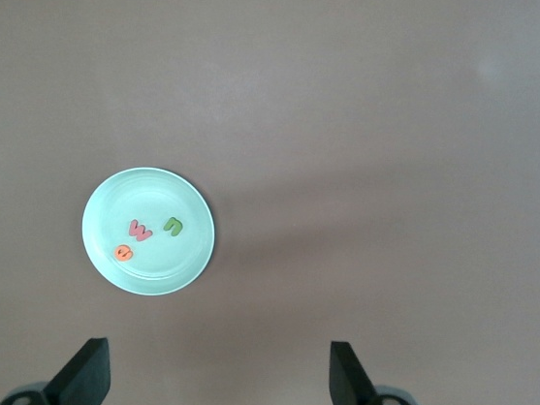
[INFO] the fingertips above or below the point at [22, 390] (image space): above
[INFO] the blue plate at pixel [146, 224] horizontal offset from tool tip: 14.2 centimetres left
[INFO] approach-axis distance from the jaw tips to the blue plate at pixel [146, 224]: 42.1 centimetres
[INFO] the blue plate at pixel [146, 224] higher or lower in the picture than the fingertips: higher
